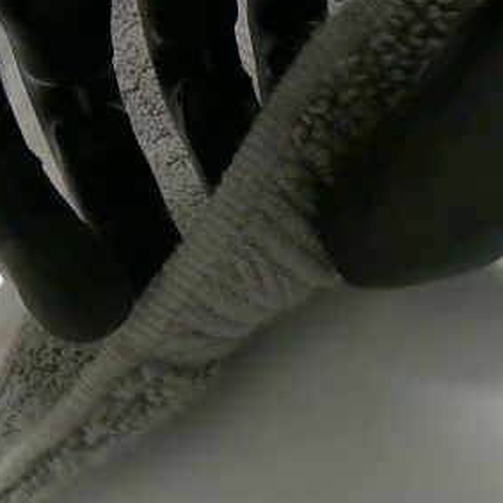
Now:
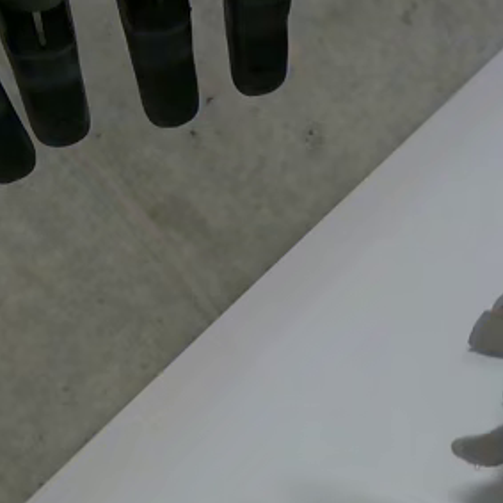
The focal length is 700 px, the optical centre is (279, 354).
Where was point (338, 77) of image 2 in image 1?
out of view
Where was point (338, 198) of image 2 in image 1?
out of view
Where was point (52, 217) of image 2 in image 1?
out of view
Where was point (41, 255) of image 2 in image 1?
out of view
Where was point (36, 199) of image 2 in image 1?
out of view
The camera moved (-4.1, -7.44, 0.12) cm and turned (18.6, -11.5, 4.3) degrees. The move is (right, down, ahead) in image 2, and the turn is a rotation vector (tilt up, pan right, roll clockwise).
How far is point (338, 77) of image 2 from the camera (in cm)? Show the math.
Match in image 1: out of view, so can't triangulate
Estimated depth ≈ 75.9 cm
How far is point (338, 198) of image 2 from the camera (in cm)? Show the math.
Match in image 1: out of view, so can't triangulate
Estimated depth ≈ 75.8 cm
